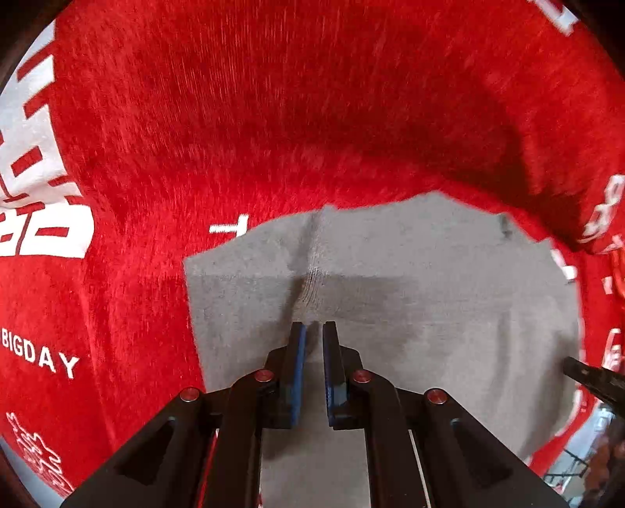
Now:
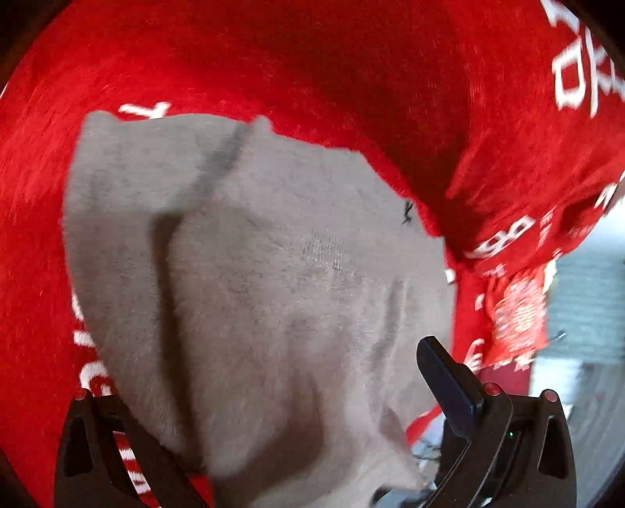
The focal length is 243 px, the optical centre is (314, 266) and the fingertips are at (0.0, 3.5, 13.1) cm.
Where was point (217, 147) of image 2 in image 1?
[299, 241]
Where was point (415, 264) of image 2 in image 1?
[521, 284]
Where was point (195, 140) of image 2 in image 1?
[279, 243]
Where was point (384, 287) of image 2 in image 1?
[490, 323]
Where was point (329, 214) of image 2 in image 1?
[420, 266]
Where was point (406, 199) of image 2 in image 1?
[499, 214]
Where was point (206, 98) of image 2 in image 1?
[277, 200]
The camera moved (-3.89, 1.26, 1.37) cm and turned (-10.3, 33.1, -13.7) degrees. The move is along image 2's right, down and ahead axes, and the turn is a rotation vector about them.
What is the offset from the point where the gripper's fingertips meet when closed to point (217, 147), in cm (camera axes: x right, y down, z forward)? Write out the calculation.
Same point in image 1: (299, 241)
Lens distortion: too large to triangulate
Depth ≈ 13.2 cm
Right of the camera ≈ -6.2 cm
Down from the camera ≈ -7.6 cm
From the fingertips = (right, down, depth) - fingertips = (-6.2, -7.6, 13.2) - (0.0, 3.5, 13.1) = (-6.2, -11.1, 0.1) cm
Would closing now pinch that exact spot? no
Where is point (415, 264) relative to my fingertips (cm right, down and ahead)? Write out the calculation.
Same point in image 1: (521, 284)
Lens distortion: too large to triangulate
Depth ≈ 29.5 cm
Right of the camera ≈ 13.0 cm
Down from the camera ≈ -0.3 cm
From the fingertips = (right, down, depth) - fingertips = (13.0, -0.3, 29.5) - (0.0, 3.5, 13.1) = (13.0, -3.8, 16.4) cm
Would closing now pinch that exact spot? no
